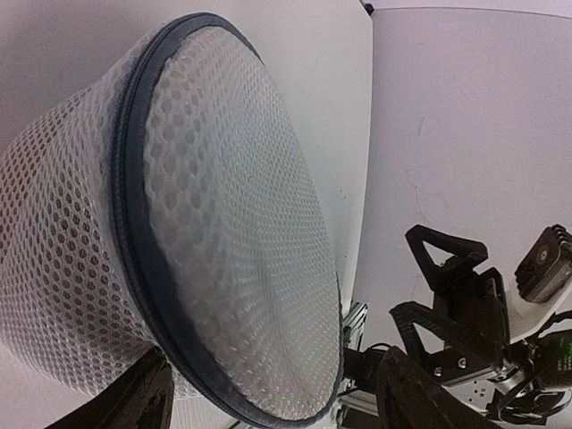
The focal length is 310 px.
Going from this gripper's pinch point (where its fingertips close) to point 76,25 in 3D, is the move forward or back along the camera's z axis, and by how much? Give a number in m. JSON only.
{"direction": "forward", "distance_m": 0.038}

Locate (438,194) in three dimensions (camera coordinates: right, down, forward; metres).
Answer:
(0.356, -0.035, 0.617)

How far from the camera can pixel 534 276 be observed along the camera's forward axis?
0.167m

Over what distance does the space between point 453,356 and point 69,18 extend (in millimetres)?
331

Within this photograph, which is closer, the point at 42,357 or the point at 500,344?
the point at 42,357

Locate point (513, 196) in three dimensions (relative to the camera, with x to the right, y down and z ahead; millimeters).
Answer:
(509, -30, 526)

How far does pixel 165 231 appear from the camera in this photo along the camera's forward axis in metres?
0.069

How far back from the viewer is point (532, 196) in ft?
1.649

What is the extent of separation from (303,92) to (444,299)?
0.291 m

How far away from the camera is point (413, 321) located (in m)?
0.177

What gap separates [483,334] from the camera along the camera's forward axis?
0.588 feet

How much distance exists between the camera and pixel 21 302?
0.089 meters

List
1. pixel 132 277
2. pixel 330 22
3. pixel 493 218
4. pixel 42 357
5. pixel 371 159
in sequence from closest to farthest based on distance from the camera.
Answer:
pixel 132 277 → pixel 42 357 → pixel 330 22 → pixel 493 218 → pixel 371 159

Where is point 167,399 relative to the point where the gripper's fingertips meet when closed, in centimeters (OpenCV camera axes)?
(-3.8, 1.4, -0.5)

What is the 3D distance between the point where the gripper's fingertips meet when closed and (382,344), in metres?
0.727

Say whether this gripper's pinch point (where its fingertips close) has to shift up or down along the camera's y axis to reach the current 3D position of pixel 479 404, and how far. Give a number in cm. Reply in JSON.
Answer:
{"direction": "down", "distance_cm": 29.2}

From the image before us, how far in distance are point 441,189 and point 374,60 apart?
350 millimetres

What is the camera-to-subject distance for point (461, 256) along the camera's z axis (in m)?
0.238

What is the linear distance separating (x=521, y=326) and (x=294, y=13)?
16.14 inches

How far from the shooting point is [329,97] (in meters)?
0.439

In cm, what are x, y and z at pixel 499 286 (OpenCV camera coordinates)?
(19.3, 6.7, 21.4)

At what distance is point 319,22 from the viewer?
0.384m

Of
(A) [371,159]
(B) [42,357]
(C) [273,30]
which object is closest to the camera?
(B) [42,357]

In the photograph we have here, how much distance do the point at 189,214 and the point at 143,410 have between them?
0.061 metres

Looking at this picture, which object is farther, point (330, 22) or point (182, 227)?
point (330, 22)

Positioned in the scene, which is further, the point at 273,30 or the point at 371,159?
the point at 371,159

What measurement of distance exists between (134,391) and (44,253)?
2.34 inches
